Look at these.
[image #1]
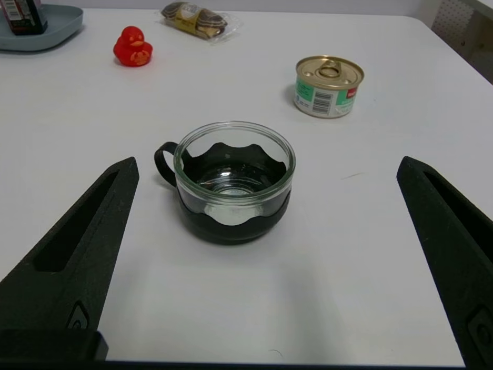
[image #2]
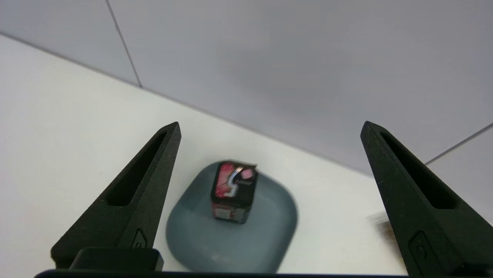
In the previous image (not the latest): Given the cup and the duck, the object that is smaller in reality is the duck.
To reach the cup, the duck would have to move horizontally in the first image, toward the right.
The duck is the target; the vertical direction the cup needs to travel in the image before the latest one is up.
